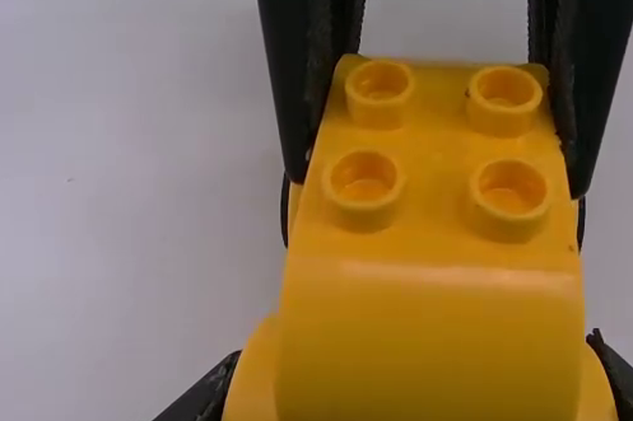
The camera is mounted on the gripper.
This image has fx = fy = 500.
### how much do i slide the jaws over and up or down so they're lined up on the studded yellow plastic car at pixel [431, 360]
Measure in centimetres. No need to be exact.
Right 0 cm, up 3 cm.

